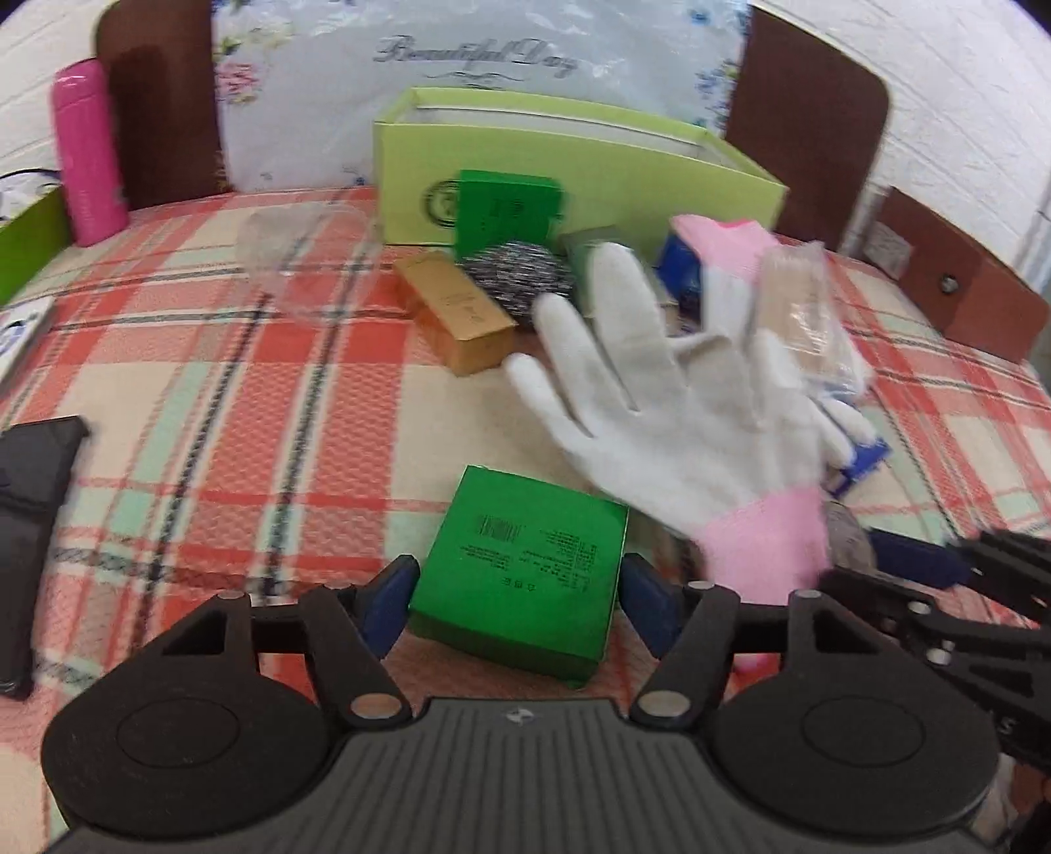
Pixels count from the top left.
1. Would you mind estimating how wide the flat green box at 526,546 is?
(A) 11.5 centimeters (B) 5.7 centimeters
B
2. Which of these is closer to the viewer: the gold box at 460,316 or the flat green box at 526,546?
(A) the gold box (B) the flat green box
B
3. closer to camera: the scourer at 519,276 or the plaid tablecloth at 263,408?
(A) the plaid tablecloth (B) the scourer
A
